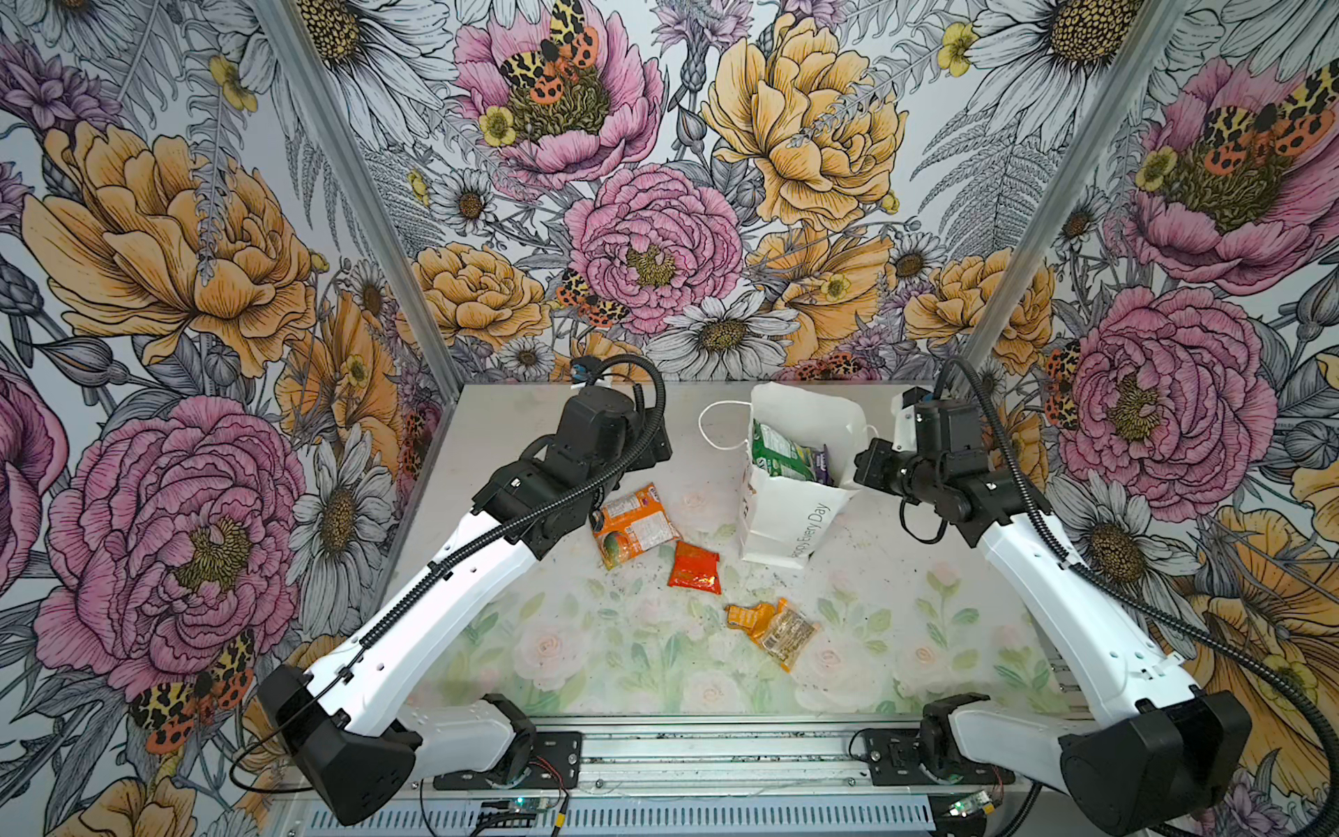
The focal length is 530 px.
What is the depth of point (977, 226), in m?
0.983
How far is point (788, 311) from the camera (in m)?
1.117
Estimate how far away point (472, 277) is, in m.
1.047
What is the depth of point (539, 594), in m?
0.913
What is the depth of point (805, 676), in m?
0.832
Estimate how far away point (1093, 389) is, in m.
0.878
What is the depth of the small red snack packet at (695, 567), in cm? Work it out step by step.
True size ≈ 9.2 cm
Endpoints: (669, 563), (721, 571)
Apparent size = √((721 − 669)² + (571 − 563)²) = 53 px
Distance = focal length × true size / apparent size = 530 × 9.2 / 53 = 92.0 cm
